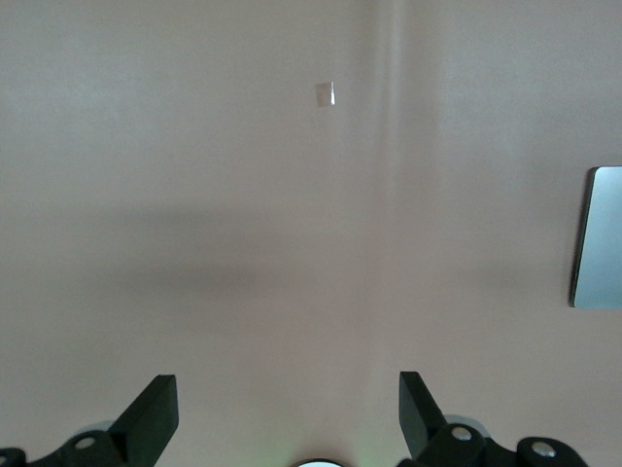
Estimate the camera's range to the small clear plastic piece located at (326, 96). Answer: The depth is 50.8 centimetres.
